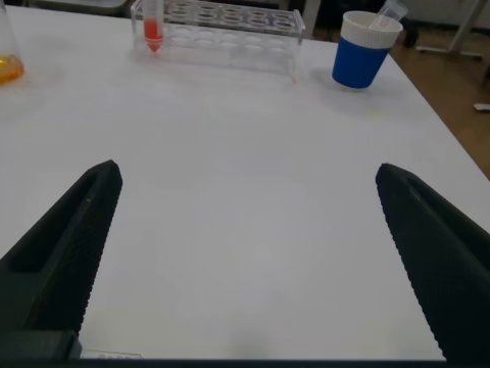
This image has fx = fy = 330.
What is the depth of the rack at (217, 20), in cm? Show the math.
True span ≈ 20.1 cm
Edge pixels: (165, 27), (300, 44)
Apparent span = √((300 − 165)² + (44 − 27)²) = 136 px
Depth = focal length × true span / apparent span = 330 × 20.1 / 136 = 48.8 cm
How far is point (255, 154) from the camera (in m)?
0.363
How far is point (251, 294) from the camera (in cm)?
24.6
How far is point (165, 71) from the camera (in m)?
0.482
